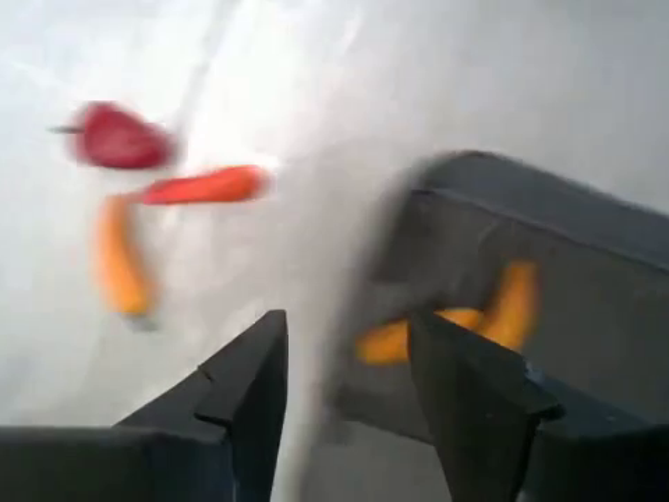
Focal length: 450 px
If you faced the camera, which of your ears, left or right, would be farther from the red berry?
left

After mirroring the image top-to-bottom, which would appear higher, the red berry or the orange stick at column 119, row 265?
the orange stick

Of two statements, 'the red berry is left of the centre' and 'the red berry is right of the centre', which is false, the second or the first?
the second

Taking the red stick at column 195, row 184 as zero, is the gripper's sideways error toward the camera's left or right?
right

